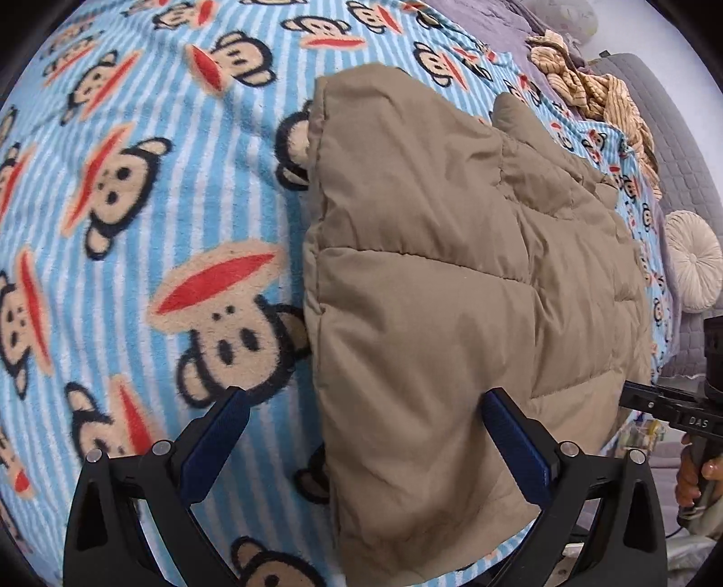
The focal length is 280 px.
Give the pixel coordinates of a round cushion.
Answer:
[692,267]

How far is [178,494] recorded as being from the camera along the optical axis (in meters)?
0.046

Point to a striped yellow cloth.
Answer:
(597, 90)

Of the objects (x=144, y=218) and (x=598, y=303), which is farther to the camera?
(x=598, y=303)

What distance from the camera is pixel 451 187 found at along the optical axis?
0.104m

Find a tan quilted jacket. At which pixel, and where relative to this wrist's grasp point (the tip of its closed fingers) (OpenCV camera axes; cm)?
(452, 280), offset (3.3, -4.5, -3.2)

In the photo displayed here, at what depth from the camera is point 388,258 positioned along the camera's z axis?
0.090 meters

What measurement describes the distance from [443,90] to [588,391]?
303mm

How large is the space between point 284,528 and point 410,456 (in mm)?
100

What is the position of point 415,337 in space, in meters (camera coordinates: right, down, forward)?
(0.016, 0.009, 0.088)

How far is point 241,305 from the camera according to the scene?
127 millimetres

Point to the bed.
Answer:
(136,190)

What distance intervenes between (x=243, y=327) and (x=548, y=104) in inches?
26.40

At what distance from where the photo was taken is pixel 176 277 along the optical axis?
4.50 inches

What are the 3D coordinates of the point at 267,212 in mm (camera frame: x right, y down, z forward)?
(-51, -50, 135)

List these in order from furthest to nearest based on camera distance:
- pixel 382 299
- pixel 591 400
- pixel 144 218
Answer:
pixel 591 400
pixel 144 218
pixel 382 299

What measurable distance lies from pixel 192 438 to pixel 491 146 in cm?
18.8

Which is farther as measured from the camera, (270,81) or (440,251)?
(270,81)

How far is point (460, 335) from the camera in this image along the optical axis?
9.5 centimetres

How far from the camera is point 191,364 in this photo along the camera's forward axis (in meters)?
0.116

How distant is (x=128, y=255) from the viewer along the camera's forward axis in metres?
0.103
